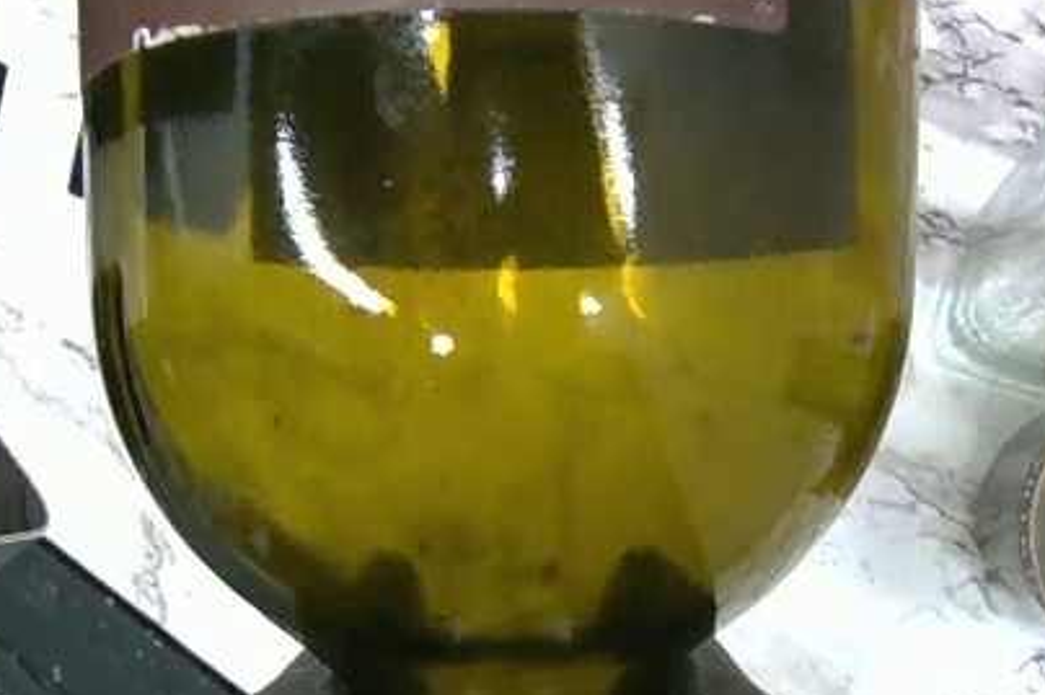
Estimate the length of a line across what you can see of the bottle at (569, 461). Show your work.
Actual size ≈ 6.8 cm
Edges: (138, 461), (867, 461)
Size in pixels = 867 − 138 = 729 px
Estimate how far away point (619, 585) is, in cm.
9.5
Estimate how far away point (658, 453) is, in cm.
8.9
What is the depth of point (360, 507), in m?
0.09
